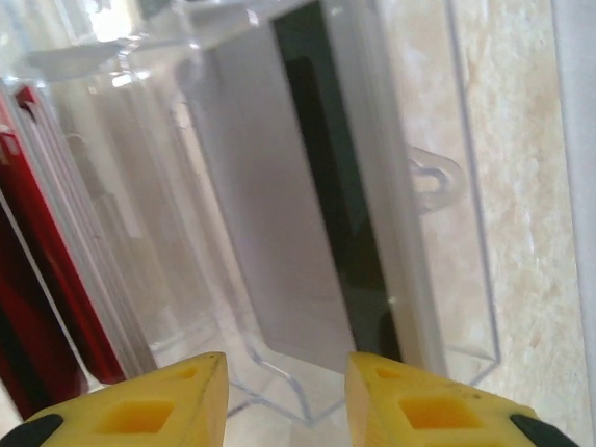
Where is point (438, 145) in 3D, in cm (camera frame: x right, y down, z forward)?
(8.1, -4.6, 23.9)

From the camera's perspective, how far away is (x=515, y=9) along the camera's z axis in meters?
0.272

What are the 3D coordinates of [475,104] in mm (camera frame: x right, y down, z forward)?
(111, -74, 257)

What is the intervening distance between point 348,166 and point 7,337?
101 mm

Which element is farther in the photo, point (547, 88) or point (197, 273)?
point (547, 88)

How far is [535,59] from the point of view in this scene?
29.4cm

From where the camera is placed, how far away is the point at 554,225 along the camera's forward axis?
338 millimetres

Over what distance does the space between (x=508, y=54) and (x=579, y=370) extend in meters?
0.315

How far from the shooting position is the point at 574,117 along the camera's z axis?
33.6 centimetres

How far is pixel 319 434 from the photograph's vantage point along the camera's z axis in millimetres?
208

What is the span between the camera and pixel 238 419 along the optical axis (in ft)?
0.586

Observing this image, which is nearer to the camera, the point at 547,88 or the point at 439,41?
the point at 439,41

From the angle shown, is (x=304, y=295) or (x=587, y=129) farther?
(x=587, y=129)

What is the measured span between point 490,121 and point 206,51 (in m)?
0.233

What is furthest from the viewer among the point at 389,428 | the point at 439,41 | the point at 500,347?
the point at 500,347

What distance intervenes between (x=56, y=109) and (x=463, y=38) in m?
0.223

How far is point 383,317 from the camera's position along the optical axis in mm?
89

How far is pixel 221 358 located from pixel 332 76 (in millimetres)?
61

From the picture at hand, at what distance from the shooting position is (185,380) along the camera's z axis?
0.076 m

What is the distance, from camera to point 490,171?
273 millimetres

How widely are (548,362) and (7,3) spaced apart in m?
0.428

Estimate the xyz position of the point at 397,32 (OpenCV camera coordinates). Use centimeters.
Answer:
(5.2, -9.9, 21.1)

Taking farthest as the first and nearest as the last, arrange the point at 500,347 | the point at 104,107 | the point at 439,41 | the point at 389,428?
1. the point at 500,347
2. the point at 439,41
3. the point at 104,107
4. the point at 389,428
